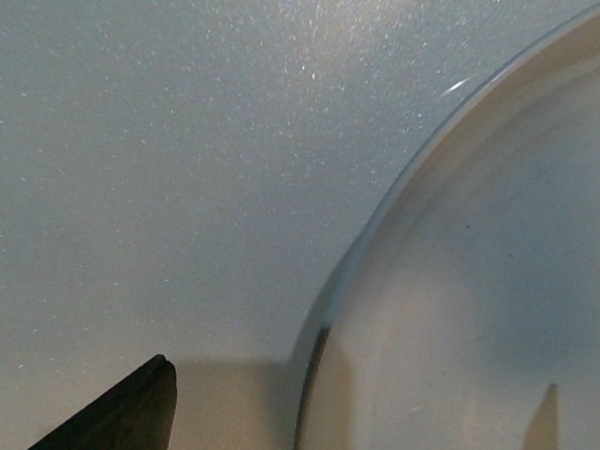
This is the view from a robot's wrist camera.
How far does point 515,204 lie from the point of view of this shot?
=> Approximately 11.3 centimetres.
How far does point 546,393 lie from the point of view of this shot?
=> Approximately 11.6 centimetres.
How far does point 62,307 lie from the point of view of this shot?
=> Approximately 11.8 centimetres.
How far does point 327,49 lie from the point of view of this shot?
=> Approximately 11.5 centimetres.
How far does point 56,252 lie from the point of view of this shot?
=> Approximately 11.8 centimetres.
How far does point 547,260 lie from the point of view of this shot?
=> Approximately 11.4 centimetres.
